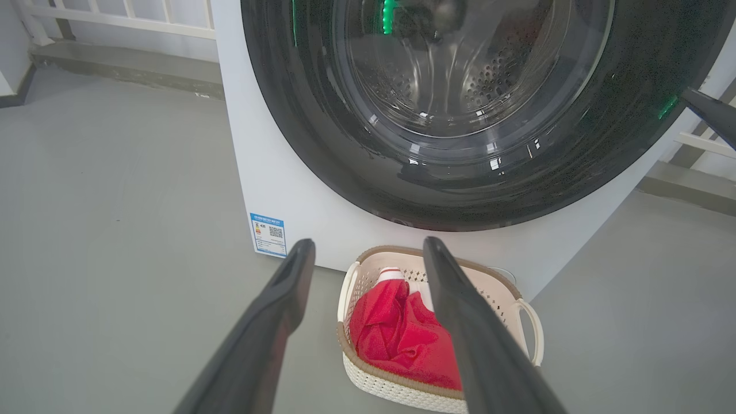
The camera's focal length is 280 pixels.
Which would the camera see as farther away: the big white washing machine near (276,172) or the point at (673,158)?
The point at (673,158).
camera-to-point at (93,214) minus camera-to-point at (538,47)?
Around 13in.
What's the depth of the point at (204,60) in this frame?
Around 49in.
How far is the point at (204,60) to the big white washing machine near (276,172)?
Around 45in.
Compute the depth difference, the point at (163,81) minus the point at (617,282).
Around 17in.
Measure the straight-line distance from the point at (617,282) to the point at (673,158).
Around 37in.
